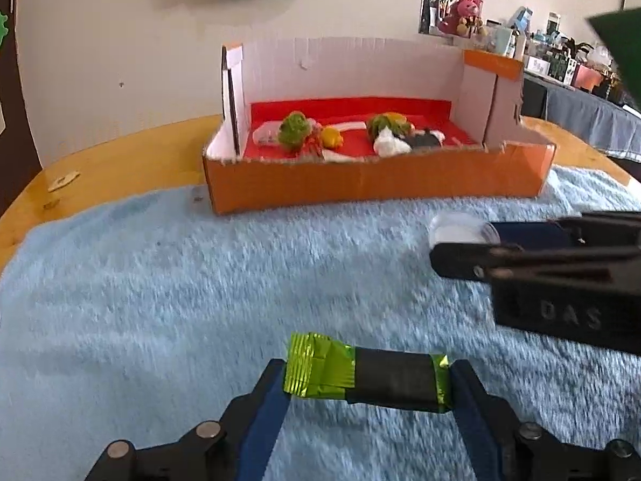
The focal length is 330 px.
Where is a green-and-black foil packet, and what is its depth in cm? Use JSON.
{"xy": [325, 369], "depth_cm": 11.3}
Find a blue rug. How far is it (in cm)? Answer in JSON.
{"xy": [145, 311], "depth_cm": 15.4}
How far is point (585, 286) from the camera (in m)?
0.076
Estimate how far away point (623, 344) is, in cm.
7.0
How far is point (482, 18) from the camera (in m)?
1.066
